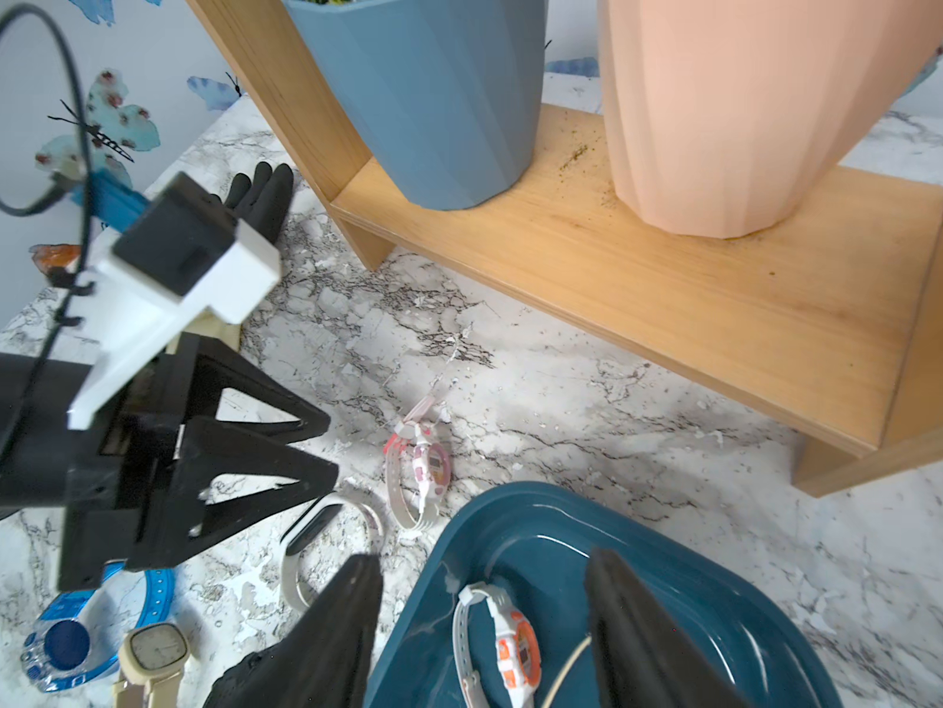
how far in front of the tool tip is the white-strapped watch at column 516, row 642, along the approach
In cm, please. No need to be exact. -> 5 cm
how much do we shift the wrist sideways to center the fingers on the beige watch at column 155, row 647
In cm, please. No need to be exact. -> 19 cm to the left
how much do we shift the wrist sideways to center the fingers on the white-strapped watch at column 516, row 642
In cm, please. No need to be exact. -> 2 cm to the right
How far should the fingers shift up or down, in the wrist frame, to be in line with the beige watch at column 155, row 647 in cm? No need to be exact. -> 17 cm down
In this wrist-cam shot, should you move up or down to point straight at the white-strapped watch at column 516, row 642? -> Down
